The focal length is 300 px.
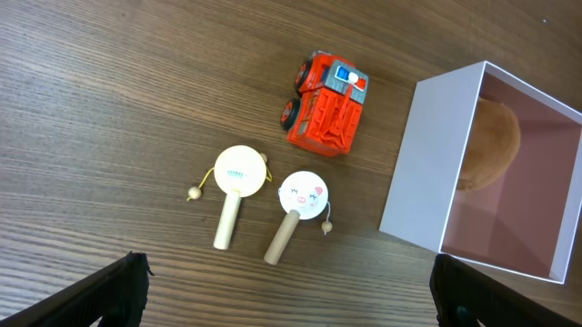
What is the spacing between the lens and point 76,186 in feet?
0.834

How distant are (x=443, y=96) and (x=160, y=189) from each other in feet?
1.014

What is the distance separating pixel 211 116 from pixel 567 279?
60.4 cm

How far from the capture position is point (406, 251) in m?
0.368

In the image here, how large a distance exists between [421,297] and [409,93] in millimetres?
262

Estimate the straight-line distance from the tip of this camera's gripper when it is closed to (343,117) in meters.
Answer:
0.185

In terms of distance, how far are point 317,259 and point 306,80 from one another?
193 millimetres

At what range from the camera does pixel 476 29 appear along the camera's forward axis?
0.402m

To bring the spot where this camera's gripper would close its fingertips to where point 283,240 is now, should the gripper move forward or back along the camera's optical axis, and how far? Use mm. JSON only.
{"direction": "forward", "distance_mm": 203}

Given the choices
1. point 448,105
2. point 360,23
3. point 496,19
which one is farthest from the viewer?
point 496,19

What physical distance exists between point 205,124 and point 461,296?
0.843 feet

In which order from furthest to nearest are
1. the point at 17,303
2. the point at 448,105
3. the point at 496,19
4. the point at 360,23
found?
the point at 496,19, the point at 360,23, the point at 448,105, the point at 17,303

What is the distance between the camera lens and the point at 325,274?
0.332m

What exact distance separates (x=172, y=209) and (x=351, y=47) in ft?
0.857

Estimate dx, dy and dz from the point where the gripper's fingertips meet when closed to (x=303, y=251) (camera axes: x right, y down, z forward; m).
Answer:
(0.014, 0.062, 0.228)

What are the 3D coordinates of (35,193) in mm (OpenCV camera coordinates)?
(-214, 25, 245)

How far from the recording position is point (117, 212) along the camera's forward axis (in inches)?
10.42

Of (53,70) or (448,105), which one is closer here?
(53,70)

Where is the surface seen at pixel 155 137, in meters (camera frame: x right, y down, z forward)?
(-0.126, -0.024, 0.274)

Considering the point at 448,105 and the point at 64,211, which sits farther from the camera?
the point at 448,105

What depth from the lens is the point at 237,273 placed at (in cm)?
30.1

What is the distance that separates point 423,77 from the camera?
1.225ft

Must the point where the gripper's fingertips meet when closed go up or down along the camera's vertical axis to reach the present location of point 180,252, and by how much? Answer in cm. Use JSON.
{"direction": "down", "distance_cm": 5.1}

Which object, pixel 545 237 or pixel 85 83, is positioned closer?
pixel 85 83

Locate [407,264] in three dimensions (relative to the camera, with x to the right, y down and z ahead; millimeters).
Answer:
(146, 127, 370)

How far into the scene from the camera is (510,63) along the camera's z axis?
42.4cm

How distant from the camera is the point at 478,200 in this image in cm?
40.5
